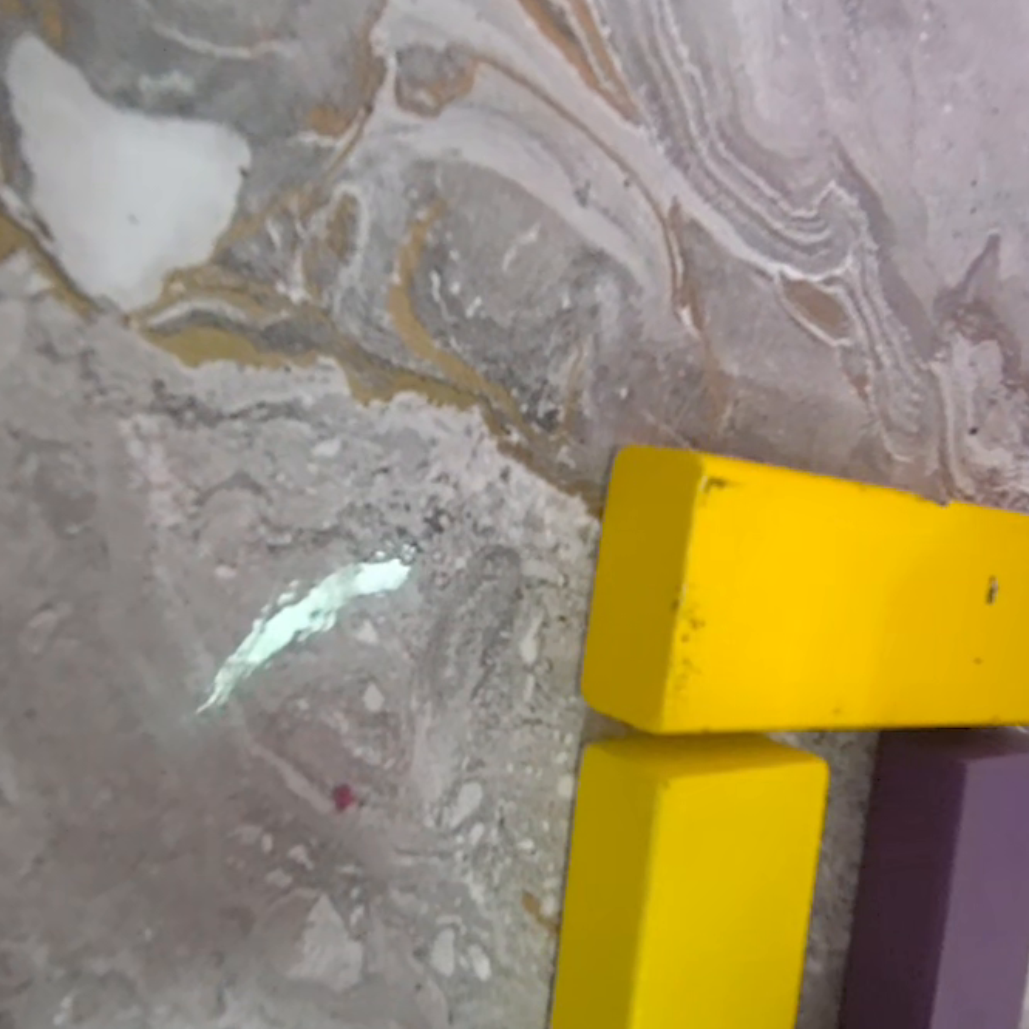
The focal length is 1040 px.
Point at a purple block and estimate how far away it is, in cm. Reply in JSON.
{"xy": [967, 787], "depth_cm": 15.1}
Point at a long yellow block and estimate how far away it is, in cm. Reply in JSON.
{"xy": [791, 600], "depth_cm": 12.4}
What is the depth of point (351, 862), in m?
0.11
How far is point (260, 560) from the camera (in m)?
0.10
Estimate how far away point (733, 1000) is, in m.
0.13
